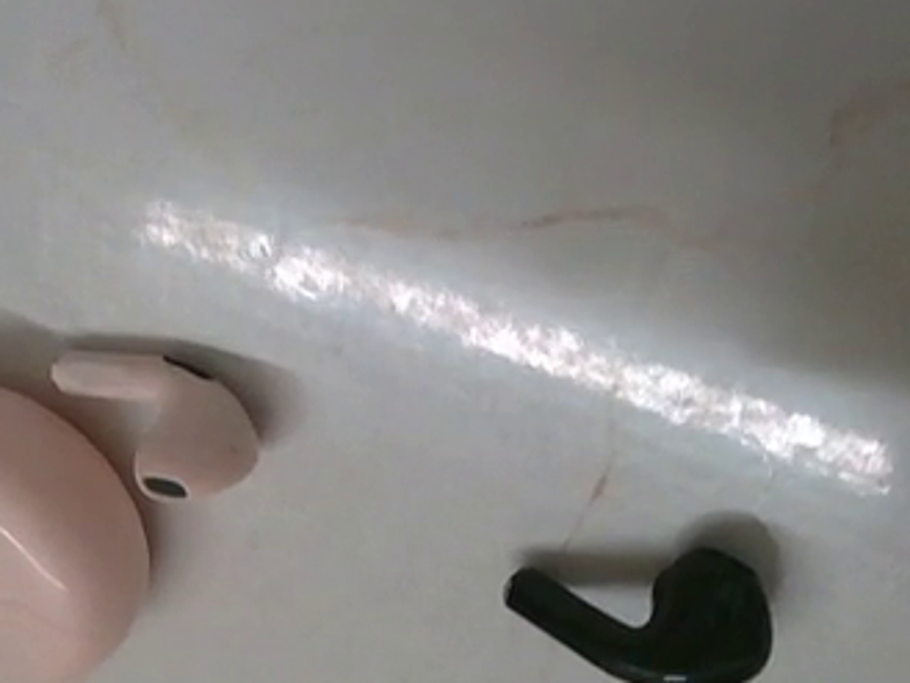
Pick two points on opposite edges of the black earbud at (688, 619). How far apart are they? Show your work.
Physical span ≈ 2.7 cm
Endpoints: (551, 637), (770, 609)
Apparent span = √((770 - 551)² + (637 - 609)²) = 221 px
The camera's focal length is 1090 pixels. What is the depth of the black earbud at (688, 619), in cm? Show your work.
Distance from the camera = focal length × physical span / apparent span = 1090 × 2.7 / 221 = 13.3 cm
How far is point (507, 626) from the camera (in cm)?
14.8
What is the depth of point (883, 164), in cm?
10.5
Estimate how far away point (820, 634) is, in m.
0.131
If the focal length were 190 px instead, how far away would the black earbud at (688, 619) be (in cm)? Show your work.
Distance from the camera = focal length × physical span / apparent span = 190 × 2.7 / 221 = 2.3 cm
